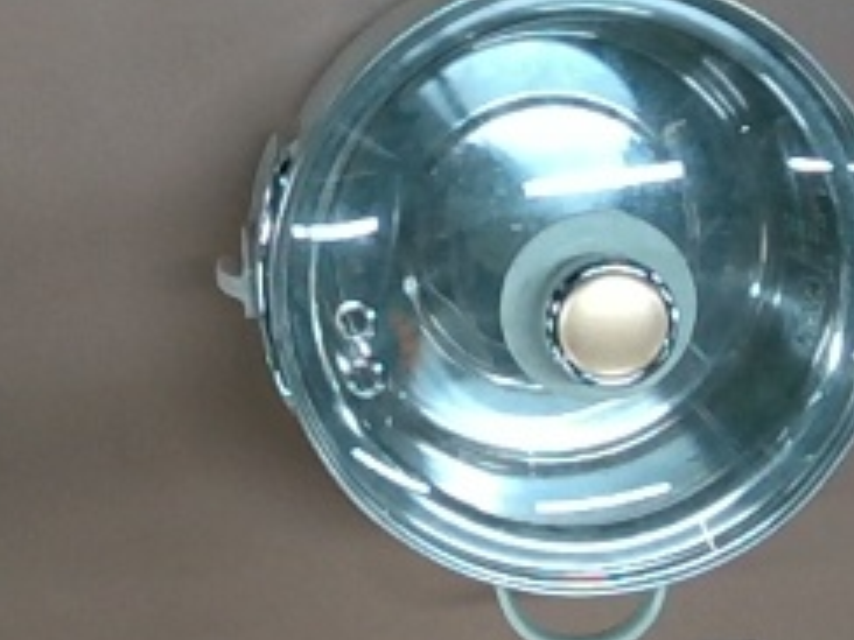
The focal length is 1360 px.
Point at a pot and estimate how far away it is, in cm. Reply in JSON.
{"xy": [561, 278], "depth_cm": 46.8}
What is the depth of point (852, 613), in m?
0.667
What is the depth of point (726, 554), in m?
0.529
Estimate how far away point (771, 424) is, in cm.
54.4
